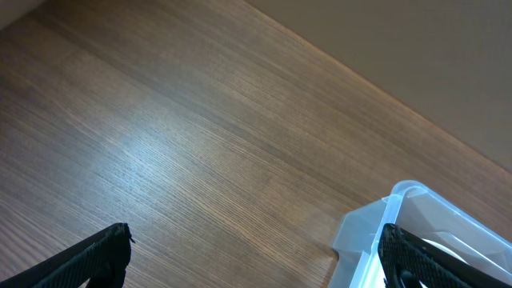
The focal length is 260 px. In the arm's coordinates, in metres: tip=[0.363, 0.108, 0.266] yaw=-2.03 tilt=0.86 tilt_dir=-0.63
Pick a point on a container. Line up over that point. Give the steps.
Container: at (413, 208)
Spot straight below the gripper: (213, 245)
Gap right in the image ≈ 0.225 m
Gap up in the image ≈ 0.042 m
Image right, in the arm's axes = (cos(yaw), sin(yaw)) = (cos(-2.03), sin(-2.03)) = (-0.443, -0.896)
Image up, in the arm's axes = (-sin(yaw), cos(yaw)) = (0.896, -0.443)
Move = gap right * image right + gap up * image up = 0.225 * (-0.443, -0.896) + 0.042 * (0.896, -0.443) = (-0.062, -0.220) m
Goal = tip + move = (0.363, 0.108) + (-0.062, -0.220) = (0.301, -0.112) m
Distance to move = sqrt((-0.062)^2 + (-0.220)^2) = 0.229 m
Lined up before the move (within 0.02 m)? 0.229 >= 0.02, so no
